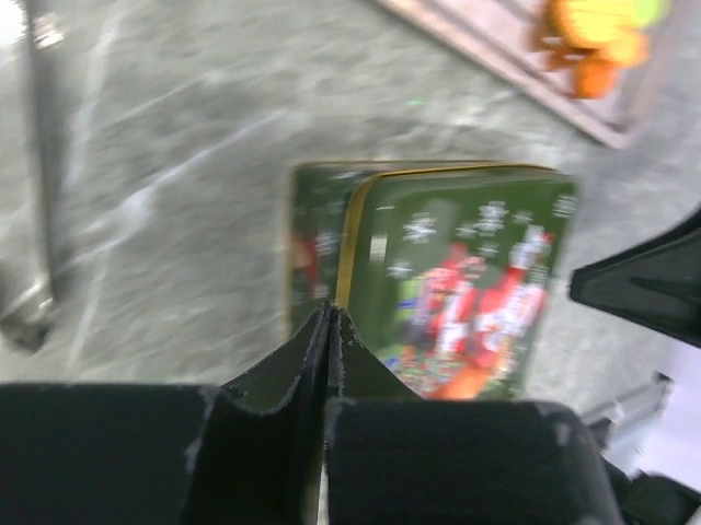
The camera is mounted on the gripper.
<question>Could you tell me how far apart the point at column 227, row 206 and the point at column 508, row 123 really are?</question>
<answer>20.4 centimetres.</answer>
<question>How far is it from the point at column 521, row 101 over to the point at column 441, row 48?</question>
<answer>8.4 centimetres.</answer>
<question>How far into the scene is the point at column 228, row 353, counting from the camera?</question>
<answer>24.1 centimetres.</answer>
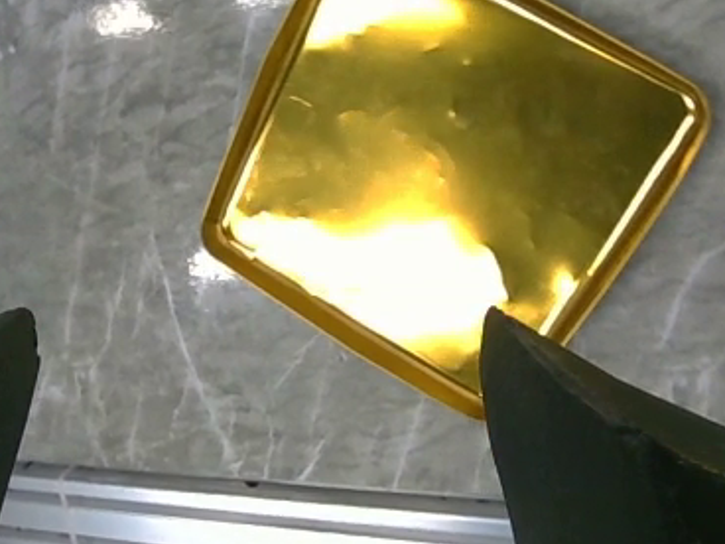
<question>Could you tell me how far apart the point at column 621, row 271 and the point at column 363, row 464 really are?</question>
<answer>16.6 centimetres.</answer>
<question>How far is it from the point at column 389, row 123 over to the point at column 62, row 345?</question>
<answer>24.3 centimetres.</answer>
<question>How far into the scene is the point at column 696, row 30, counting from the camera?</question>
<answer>31.1 centimetres.</answer>
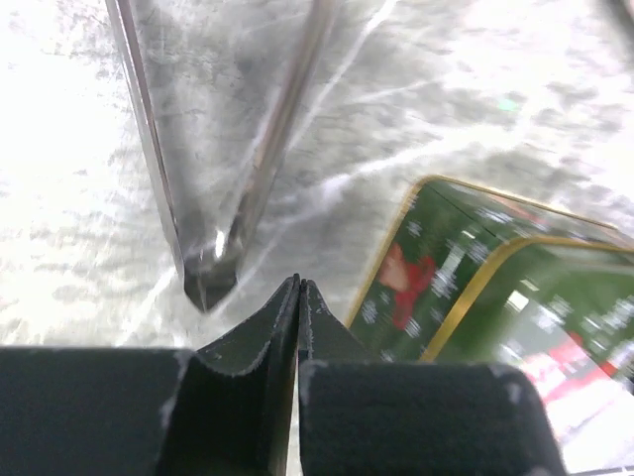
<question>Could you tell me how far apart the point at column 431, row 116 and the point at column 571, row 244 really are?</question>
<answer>7.4 centimetres.</answer>
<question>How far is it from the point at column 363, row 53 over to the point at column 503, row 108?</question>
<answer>7.4 centimetres.</answer>
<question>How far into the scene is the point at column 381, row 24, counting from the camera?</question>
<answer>13.9 centimetres.</answer>
